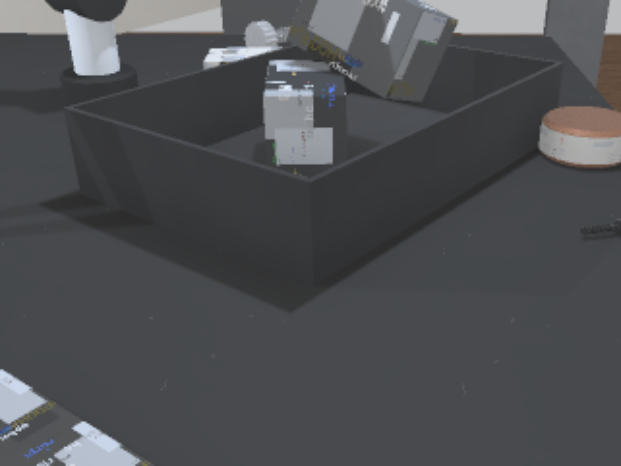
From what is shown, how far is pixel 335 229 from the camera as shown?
1.674 feet

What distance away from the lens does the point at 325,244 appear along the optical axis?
50.6cm

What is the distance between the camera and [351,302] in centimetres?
48.8

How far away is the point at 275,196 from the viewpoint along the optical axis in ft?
1.642

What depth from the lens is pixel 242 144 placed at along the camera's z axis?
758 mm

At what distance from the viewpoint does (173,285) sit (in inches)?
20.30

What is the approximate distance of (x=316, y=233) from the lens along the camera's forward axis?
0.494 meters

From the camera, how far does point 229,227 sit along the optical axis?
54.5cm

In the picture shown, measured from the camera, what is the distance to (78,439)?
35.4 centimetres
